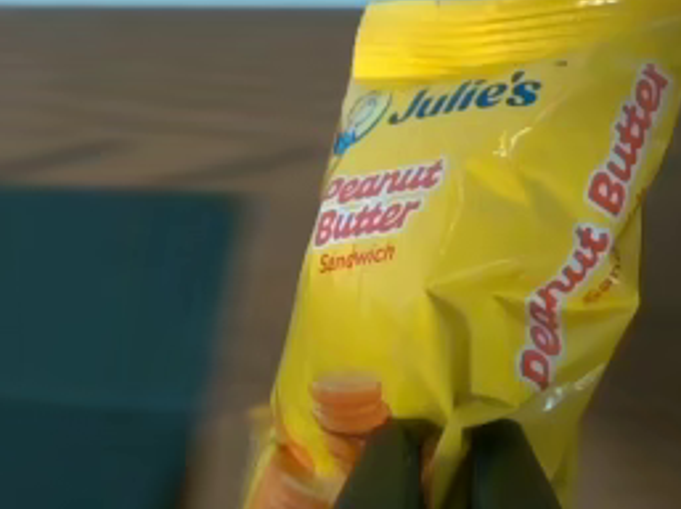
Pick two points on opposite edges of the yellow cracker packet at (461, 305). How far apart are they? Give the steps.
Real span ≈ 3.7 cm
Opposite edges: (307, 264), (614, 347)
Span in pixels = sqrt((614 - 307)^2 + (347 - 264)^2) = 318 px
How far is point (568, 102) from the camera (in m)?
0.10
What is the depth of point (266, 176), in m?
0.32
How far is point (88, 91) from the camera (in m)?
0.34
